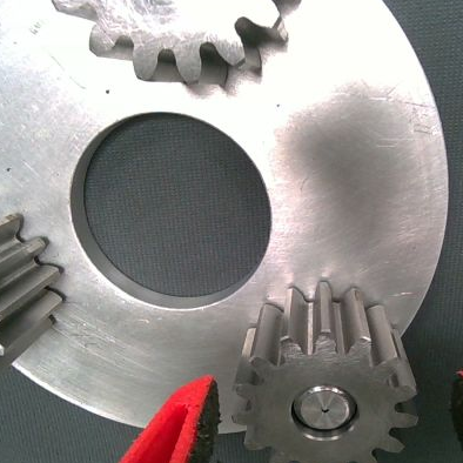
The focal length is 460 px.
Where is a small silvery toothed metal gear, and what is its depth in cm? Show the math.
Pixel: (326, 384)
Opposite edges: (236, 380), (414, 380)
Size in the image = 414 - 236 = 178 px
Physical size ≈ 3.8 cm
Distance from the camera = focal length * physical size / size in the image = 460 * 3.8 / 178 = 9.8 cm
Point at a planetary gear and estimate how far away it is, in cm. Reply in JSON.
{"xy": [174, 25], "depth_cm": 7.6}
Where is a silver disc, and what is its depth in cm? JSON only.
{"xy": [336, 125], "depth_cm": 10.4}
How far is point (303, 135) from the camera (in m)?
0.105
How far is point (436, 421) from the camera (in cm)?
14.5
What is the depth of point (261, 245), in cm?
12.2
